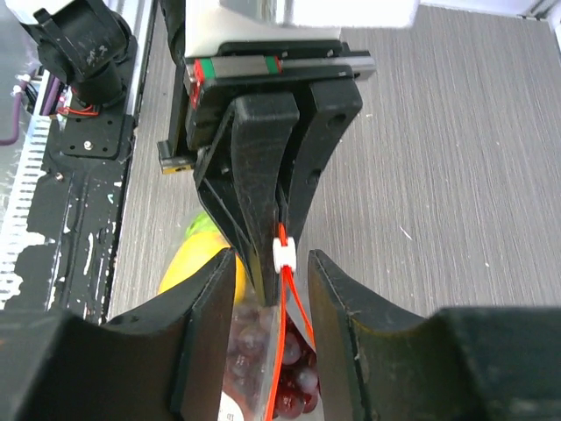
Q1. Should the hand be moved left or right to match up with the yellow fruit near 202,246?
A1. Left.

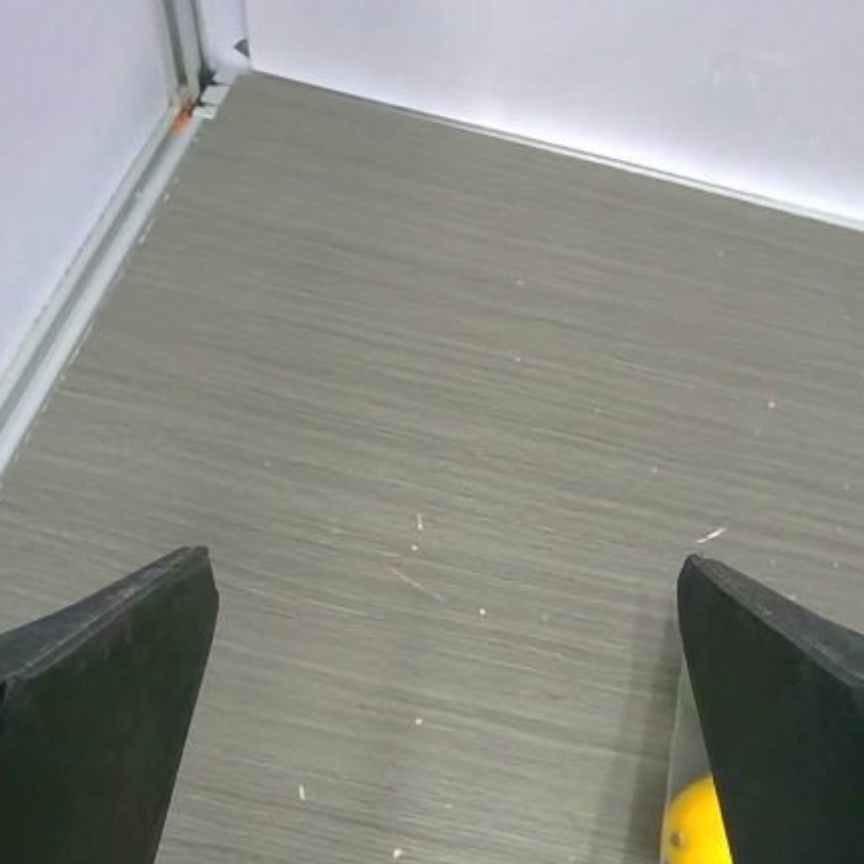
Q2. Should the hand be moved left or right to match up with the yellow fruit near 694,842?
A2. Right.

